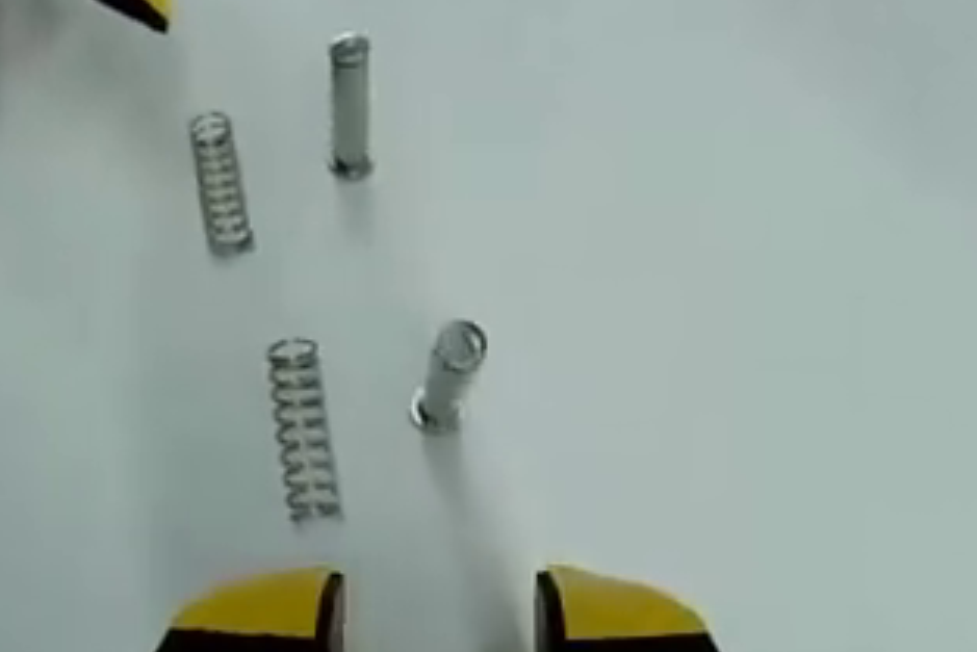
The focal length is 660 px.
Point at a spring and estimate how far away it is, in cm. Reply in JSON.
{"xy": [304, 438], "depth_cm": 19.1}
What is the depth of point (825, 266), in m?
0.232
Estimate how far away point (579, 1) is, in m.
0.285
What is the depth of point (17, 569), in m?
0.164
